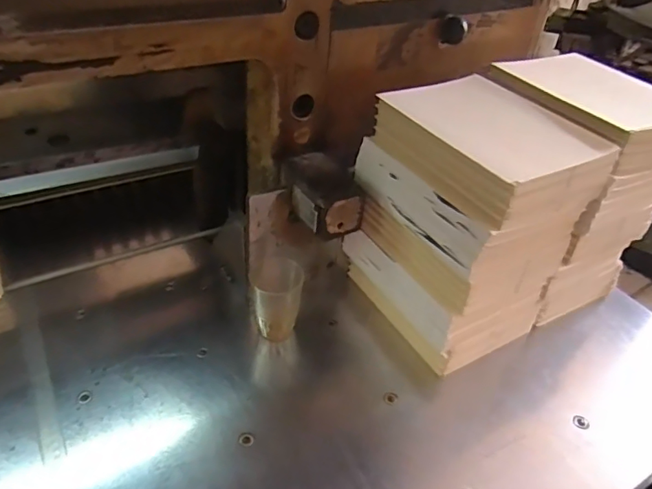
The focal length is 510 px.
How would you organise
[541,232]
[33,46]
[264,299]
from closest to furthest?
[33,46] → [541,232] → [264,299]

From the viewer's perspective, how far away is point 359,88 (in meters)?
0.623

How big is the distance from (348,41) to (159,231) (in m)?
0.516

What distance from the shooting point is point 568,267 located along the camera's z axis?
2.066 feet

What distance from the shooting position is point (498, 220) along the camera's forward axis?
0.489m

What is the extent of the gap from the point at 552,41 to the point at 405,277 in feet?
6.926

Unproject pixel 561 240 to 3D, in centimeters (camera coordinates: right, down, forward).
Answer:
(26.9, -0.5, 58.0)

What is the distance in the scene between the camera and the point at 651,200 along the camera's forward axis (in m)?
0.640

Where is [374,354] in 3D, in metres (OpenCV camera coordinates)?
(0.069, 0.155, 0.717)

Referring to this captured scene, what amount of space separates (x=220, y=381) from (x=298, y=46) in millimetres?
389

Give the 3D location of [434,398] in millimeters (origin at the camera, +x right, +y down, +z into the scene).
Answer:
(141, 199, 657)

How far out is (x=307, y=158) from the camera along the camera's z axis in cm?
63.6

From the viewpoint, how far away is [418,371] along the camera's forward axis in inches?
25.63

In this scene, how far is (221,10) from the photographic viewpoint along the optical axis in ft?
1.482

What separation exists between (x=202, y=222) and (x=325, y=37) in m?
0.371

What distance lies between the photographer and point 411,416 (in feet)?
2.168

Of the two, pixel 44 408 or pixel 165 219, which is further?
pixel 165 219

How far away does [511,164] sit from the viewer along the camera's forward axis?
1.596ft

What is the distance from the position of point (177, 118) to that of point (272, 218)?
17.4 cm

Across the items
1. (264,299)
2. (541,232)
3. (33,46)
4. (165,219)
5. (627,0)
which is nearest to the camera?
(33,46)

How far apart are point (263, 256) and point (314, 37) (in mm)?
289

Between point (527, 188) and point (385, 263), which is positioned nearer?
point (527, 188)

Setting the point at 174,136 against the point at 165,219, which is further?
the point at 165,219
